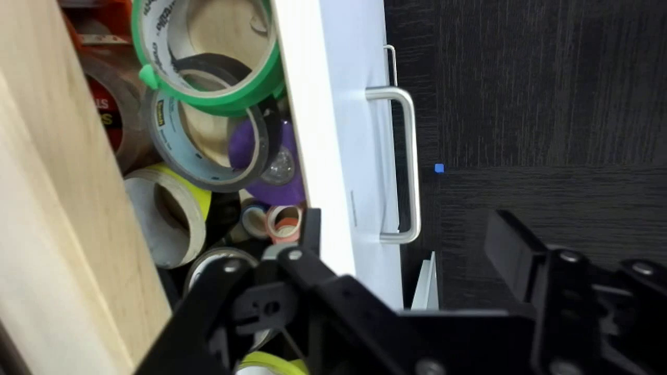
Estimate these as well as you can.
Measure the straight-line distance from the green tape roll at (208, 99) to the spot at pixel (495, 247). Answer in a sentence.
The green tape roll at (208, 99) and the spot at pixel (495, 247) are 0.169 m apart.
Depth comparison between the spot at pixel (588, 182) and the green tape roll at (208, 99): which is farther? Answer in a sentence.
In this photo, of the spot at pixel (588, 182) and the green tape roll at (208, 99), the more distant one is the spot at pixel (588, 182).
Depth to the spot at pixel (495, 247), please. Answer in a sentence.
In camera coordinates, the spot at pixel (495, 247) has a depth of 0.155 m.
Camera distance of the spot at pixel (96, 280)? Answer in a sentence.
From the viewpoint of this photo, the spot at pixel (96, 280) is 0.191 m away.
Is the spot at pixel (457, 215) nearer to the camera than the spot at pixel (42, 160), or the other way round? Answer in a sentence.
Depth-wise, of the spot at pixel (42, 160) and the spot at pixel (457, 215), the nearer is the spot at pixel (42, 160).
